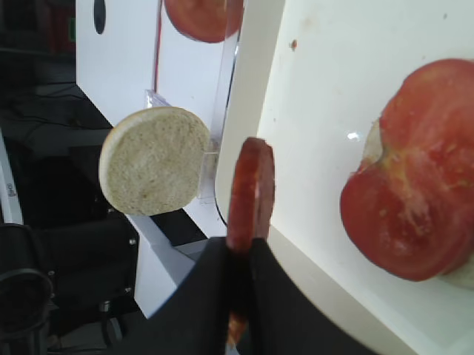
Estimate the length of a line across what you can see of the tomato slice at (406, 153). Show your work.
Actual span ≈ 8.2 cm
Edge pixels: (406, 78), (406, 279)
Span in pixels = 279 - 78 = 201 px
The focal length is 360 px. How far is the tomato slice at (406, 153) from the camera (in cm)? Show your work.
Depth = focal length * actual span / span in pixels = 360 * 8.2 / 201 = 14.7 cm
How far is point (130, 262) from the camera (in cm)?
41.8
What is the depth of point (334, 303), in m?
0.204
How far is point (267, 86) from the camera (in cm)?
24.6
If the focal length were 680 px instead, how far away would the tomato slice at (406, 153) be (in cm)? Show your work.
Depth = focal length * actual span / span in pixels = 680 * 8.2 / 201 = 27.7 cm
